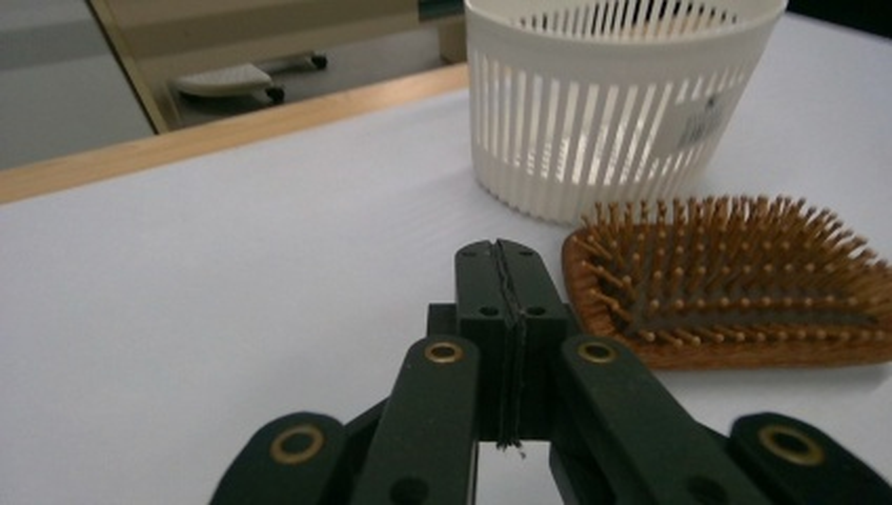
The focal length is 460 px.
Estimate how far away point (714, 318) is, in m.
0.175
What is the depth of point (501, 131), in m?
0.230
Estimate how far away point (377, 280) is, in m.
0.223
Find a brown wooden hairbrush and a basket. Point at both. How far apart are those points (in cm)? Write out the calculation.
Brown wooden hairbrush: pixel (728, 283), depth ≈ 18.5 cm
Basket: pixel (609, 78), depth ≈ 18.5 cm
Offset in the image plane ≈ 9.7 cm
Depth offset = 18.5 - 18.5 = 0.0 cm
Distance = √(offset in the image plane² + depth offset²) = √(9.7² + 0.0²) = 9.7 cm
